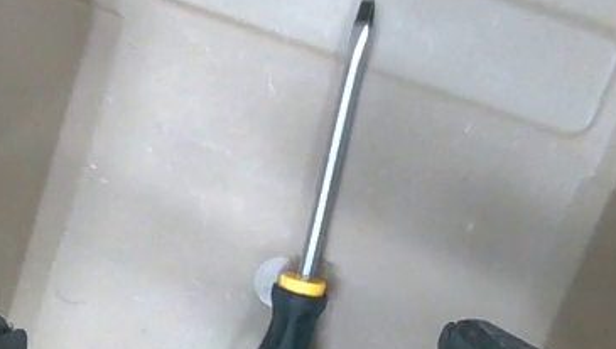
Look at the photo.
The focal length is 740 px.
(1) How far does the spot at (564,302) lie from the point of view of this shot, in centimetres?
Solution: 26.5 centimetres
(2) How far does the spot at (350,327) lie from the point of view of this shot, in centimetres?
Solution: 27.0 centimetres
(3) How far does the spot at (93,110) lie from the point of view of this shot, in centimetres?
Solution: 26.6 centimetres
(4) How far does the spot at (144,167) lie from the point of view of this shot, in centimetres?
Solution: 26.7 centimetres
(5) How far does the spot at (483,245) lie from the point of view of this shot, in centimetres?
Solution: 26.4 centimetres
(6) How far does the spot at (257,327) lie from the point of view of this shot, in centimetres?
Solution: 27.2 centimetres
